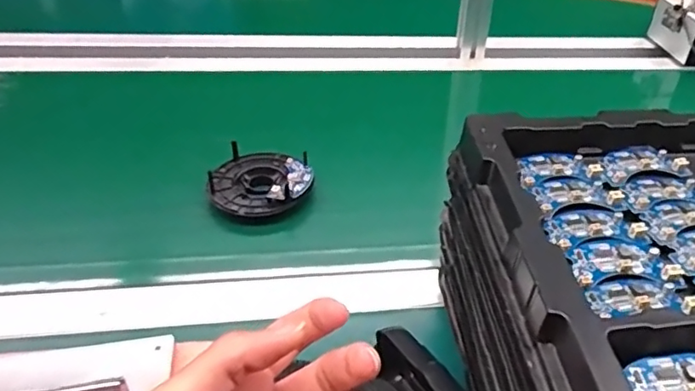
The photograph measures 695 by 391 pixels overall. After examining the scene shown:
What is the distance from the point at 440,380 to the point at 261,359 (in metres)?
0.179

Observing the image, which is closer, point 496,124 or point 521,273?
point 521,273

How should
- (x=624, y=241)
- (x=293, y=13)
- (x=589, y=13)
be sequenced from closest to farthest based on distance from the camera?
(x=624, y=241) < (x=589, y=13) < (x=293, y=13)

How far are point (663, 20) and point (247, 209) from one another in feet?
2.399

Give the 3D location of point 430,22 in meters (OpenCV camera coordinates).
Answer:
(0.211, -0.432, 1.341)

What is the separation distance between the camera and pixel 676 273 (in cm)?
28.4

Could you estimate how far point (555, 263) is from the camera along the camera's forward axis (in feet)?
0.881

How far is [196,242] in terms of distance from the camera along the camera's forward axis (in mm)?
558

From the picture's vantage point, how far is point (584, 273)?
28.9cm

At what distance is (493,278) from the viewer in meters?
0.314

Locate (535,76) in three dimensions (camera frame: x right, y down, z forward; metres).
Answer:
(0.312, -0.197, 0.873)

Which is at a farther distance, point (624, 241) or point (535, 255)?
point (624, 241)

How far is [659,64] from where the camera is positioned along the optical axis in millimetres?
858

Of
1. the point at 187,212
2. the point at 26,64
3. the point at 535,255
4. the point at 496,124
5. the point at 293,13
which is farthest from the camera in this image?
the point at 293,13

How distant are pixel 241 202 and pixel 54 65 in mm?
475

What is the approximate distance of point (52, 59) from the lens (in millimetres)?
837

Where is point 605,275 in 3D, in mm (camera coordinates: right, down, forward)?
(140, 43, 289)

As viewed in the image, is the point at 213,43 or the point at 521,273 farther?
the point at 213,43

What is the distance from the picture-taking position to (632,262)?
11.53 inches

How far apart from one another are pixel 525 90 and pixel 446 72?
147 mm

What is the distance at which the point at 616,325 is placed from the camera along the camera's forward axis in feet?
0.791

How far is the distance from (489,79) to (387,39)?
7.11 inches

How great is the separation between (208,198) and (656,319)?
1.406ft
